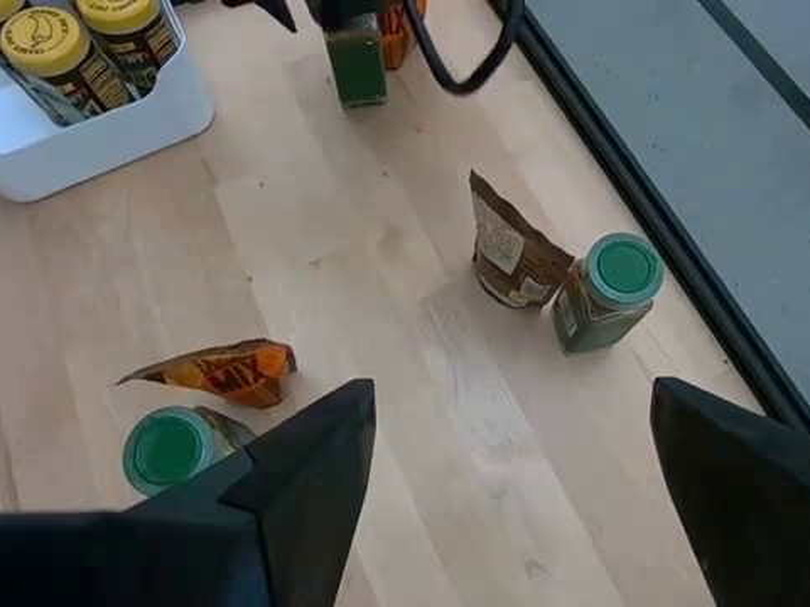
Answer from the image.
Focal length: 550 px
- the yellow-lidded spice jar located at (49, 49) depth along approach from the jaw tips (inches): 11.5
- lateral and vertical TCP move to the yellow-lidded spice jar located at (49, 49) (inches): left 10.9, up 3.4
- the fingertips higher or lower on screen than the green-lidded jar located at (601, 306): lower
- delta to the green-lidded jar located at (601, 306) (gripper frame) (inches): right 2.8, down 2.3, forward 8.0
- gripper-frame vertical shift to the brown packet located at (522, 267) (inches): down 1.9
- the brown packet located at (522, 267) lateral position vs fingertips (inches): right 1.2
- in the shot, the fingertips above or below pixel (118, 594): above
